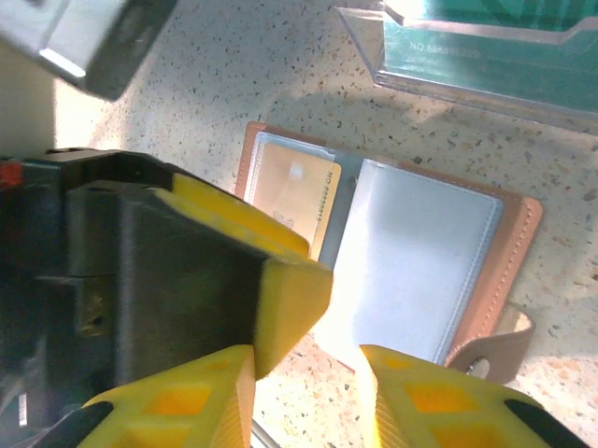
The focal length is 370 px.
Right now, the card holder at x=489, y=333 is 8 centimetres from the gripper tips.
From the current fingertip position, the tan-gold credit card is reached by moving 1 centimetre to the left, 1 centimetre up and 11 centimetres forward.
